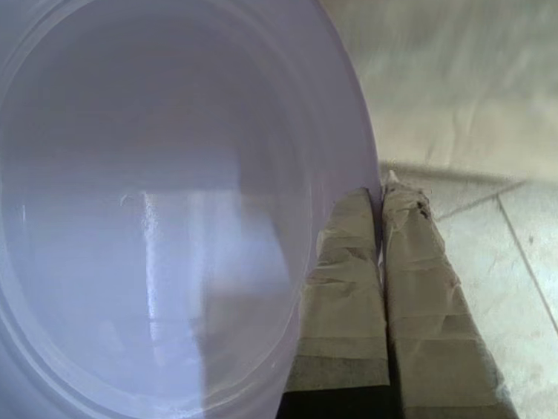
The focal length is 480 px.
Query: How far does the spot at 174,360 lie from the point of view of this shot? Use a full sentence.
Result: From the viewpoint of this photo, the spot at 174,360 is 198 mm away.
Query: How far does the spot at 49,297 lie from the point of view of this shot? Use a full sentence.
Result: From the viewpoint of this photo, the spot at 49,297 is 210 mm away.
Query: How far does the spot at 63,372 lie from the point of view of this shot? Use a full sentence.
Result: From the viewpoint of this photo, the spot at 63,372 is 206 mm away.
